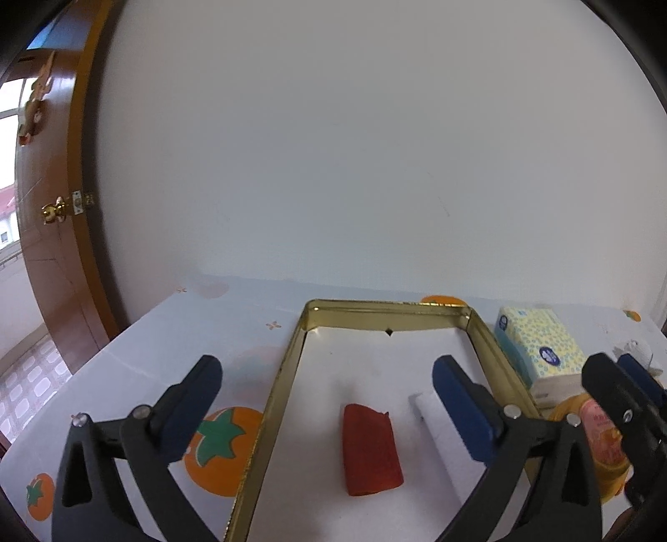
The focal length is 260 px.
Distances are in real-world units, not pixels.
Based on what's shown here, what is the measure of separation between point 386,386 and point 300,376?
81 millimetres

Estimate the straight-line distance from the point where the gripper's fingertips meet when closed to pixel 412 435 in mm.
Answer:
113

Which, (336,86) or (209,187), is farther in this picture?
(209,187)

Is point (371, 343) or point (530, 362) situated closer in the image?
point (530, 362)

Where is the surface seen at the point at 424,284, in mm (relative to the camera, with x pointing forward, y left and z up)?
(407, -162, 0)

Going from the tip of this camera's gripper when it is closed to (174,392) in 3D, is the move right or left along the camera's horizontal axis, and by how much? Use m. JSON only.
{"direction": "left", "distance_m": 0.052}

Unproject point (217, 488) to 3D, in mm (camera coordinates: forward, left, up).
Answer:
(126, 78, -145)

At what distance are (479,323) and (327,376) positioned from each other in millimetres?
171

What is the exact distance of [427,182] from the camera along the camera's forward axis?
0.336 m

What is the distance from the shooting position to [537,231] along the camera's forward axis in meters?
0.318

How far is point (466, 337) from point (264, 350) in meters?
0.234

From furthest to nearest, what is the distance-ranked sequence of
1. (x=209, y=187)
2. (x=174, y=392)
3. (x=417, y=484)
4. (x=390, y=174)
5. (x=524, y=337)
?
(x=209, y=187) > (x=390, y=174) > (x=524, y=337) > (x=417, y=484) > (x=174, y=392)

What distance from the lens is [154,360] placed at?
24.3 centimetres

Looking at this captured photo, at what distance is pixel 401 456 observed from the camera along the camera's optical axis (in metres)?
0.151

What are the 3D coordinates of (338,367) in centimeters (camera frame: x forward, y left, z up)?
(24.2, -1.1, -8.1)

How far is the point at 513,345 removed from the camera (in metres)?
0.214

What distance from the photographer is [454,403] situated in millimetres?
81

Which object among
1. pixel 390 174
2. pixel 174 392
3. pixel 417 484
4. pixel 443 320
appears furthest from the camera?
pixel 390 174

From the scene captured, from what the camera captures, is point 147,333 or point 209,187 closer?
point 147,333

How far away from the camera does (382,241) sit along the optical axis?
15.41 inches

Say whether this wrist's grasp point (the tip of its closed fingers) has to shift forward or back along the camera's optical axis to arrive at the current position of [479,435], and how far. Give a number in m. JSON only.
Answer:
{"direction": "back", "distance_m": 0.071}

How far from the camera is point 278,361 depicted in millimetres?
262

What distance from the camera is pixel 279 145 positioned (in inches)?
13.95

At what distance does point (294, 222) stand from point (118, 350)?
33.4 centimetres

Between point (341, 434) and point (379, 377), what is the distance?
0.073 meters

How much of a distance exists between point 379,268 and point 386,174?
15.2 centimetres

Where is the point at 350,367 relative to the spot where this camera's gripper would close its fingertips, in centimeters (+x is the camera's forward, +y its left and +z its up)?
(11.2, -2.3, -4.6)
